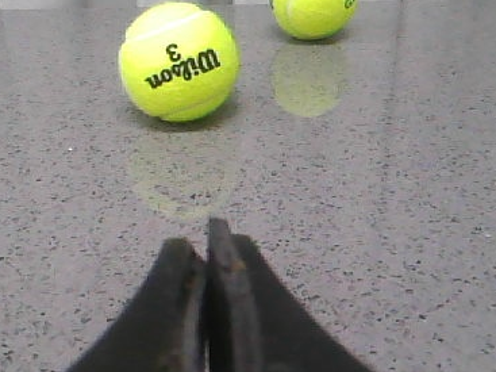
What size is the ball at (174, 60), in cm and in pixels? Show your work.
Actual size ≈ 6.8 cm
Endpoints: (123, 42), (234, 82)
Size in pixels = √((234 - 123)² + (82 - 42)²) = 118 px
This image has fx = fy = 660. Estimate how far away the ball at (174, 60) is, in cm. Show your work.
Depth = focal length × actual size / size in pixels = 660 × 6.8 / 118 = 38.0 cm
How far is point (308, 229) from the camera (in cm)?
28.8
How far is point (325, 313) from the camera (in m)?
0.238
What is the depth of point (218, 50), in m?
0.372
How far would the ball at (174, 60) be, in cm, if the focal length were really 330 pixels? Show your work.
Depth = focal length × actual size / size in pixels = 330 × 6.8 / 118 = 19.0 cm
